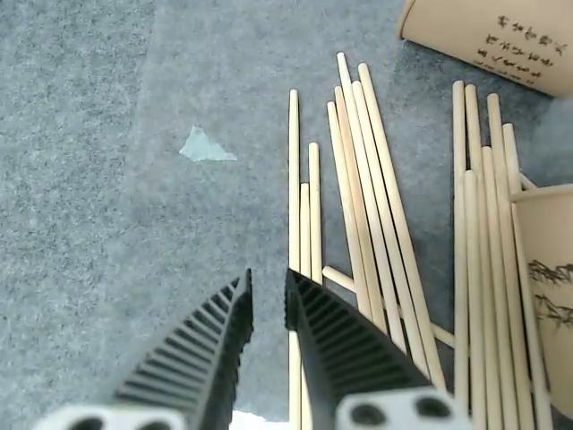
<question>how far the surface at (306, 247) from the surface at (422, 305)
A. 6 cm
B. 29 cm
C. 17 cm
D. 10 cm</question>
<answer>A</answer>
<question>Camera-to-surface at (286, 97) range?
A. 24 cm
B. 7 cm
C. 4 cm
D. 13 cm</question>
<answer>A</answer>
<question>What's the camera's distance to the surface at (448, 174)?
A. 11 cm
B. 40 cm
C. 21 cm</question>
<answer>C</answer>
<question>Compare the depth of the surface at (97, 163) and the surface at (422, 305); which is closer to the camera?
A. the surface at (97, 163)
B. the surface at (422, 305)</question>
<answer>B</answer>
